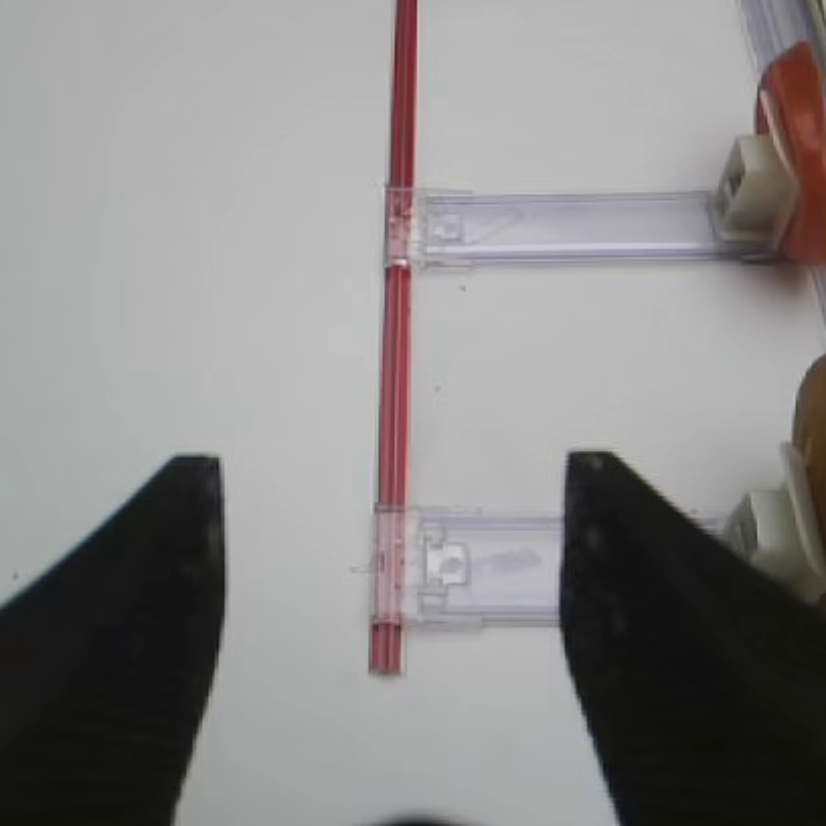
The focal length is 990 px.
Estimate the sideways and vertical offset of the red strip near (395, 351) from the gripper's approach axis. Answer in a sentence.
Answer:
The alignment correction needed for the red strip near (395, 351) in the gripper's frame is 0.2 inches right and 3.5 inches down.
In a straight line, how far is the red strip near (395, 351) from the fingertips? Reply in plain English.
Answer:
Straight-line range from the fingertips to the red strip near (395, 351): 10.2 inches.
